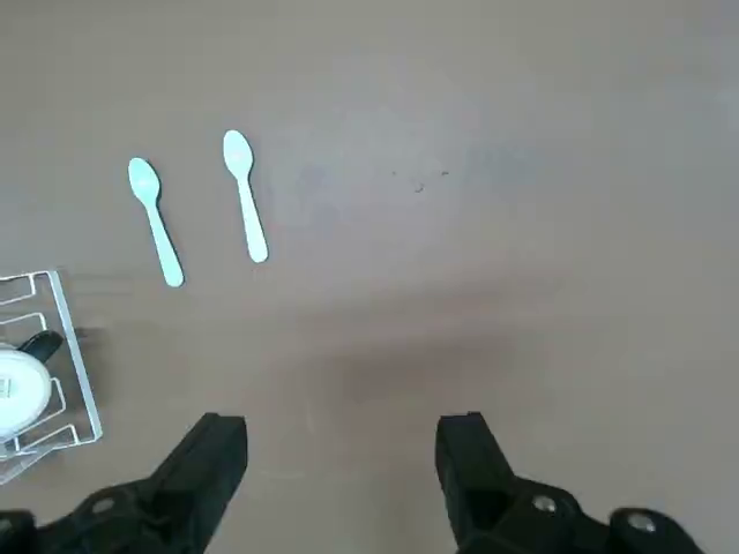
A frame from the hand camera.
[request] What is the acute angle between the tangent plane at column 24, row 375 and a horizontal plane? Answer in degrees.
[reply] 36
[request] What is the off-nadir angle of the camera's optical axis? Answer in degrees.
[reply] 7
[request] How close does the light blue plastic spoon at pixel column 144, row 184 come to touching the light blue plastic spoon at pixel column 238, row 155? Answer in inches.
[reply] 3
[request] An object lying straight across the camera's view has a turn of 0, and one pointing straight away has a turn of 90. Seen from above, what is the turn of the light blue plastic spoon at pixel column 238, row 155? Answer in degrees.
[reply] 79
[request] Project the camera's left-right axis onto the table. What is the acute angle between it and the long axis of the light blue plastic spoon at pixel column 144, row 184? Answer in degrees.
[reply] 78
